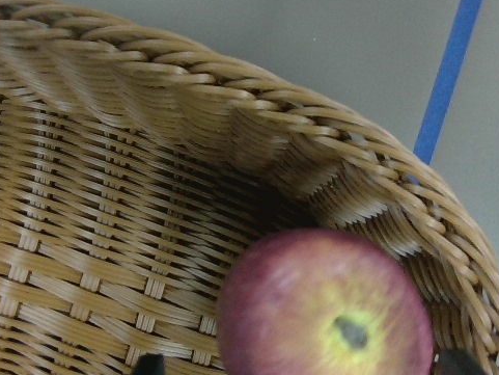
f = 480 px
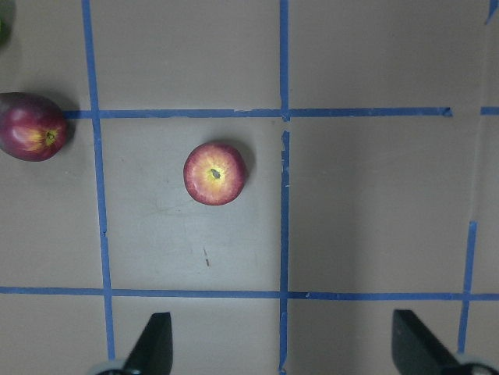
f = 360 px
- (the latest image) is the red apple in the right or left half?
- left
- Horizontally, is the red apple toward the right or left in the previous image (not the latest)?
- right
